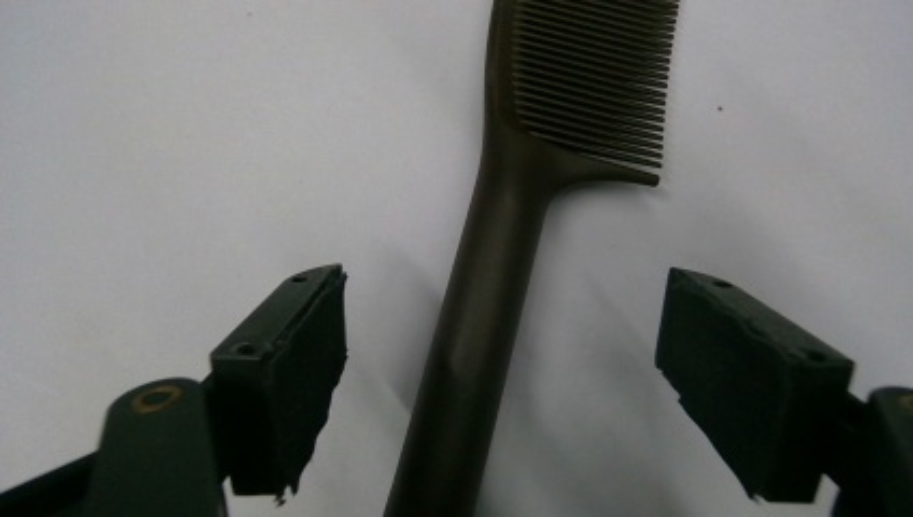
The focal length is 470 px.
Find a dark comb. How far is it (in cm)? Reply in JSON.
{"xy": [591, 44], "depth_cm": 13.0}
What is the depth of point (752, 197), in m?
0.123
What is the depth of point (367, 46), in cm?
14.2
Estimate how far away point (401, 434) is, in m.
0.117
